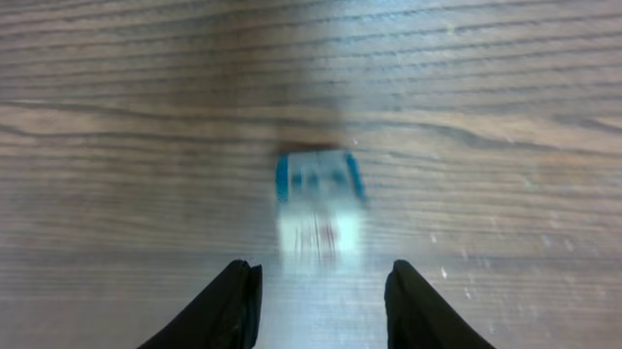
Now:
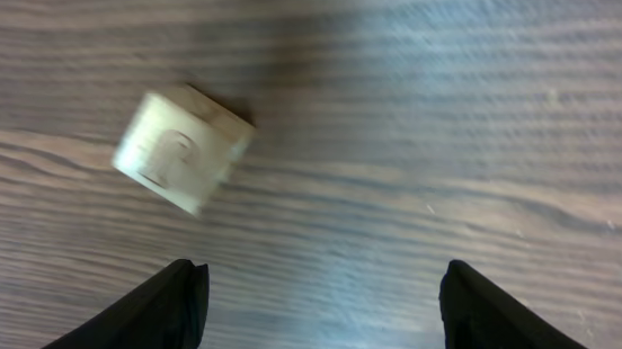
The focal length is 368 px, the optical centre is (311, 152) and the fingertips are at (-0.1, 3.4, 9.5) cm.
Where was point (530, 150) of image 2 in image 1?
[436, 79]
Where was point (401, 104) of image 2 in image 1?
[320, 46]
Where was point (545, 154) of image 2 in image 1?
[450, 82]
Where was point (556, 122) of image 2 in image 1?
[455, 52]
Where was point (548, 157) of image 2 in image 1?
[452, 84]
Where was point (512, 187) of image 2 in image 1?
[424, 114]
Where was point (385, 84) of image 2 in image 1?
[308, 29]
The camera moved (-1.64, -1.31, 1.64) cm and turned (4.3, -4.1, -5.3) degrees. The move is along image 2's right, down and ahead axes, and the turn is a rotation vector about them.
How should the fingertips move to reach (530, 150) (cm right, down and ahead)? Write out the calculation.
Same point in image 1: (436, 79)
Lens distortion: small
Without the rotation = (436, 79) rotated by (-4.3, 4.1, 5.3) degrees = (470, 119)
Parallax in x = 470 - 530 = -60 px
Pixels from centre = 470 - 311 = 159 px
Depth = (focal length * move right - pixels from centre * move ahead) / parallax = (368 * (-1.64) - 159 * 1.64) / (-60) = (-603.52 - 260.76) / (-60) = -864.28 / (-60) = 14.4 cm
Right of the camera = (x - centre x) * depth / focal length = (530 - 311) * 14.4 / 368 = 8.6 cm
Down from the camera = (y - centre y) * depth / focal length = (150 - 152) * 14.4 / 368 = -0.1 cm
Offset = (right, down, depth) - fingertips = (8.6, -0.1, 14.4) - (-0.1, 3.4, 9.5) = (8.7, -3.5, 4.9) cm
Would closing now pinch that exact spot? no
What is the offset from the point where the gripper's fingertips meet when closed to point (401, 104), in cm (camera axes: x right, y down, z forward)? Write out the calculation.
Same point in image 1: (320, 46)
Lens distortion: small
Without the rotation = (320, 46) rotated by (-4.3, 4.1, 5.3) degrees = (354, 77)
Parallax in x = 354 - 401 = -47 px
Pixels from centre = 354 - 311 = 43 px
Depth = (focal length * move right - pixels from centre * move ahead) / parallax = (368 * (-1.64) - 43 * 1.64) / (-47) = (-603.52 - 70.52) / (-47) = -674.04 / (-47) = 14.3 cm
Right of the camera = (x - centre x) * depth / focal length = (401 - 311) * 14.3 / 368 = 3.5 cm
Down from the camera = (y - centre y) * depth / focal length = (104 - 152) * 14.3 / 368 = -1.9 cm
Offset = (right, down, depth) - fingertips = (3.5, -1.9, 14.3) - (-0.1, 3.4, 9.5) = (3.6, -5.3, 4.8) cm
Would closing now pinch that exact spot? no
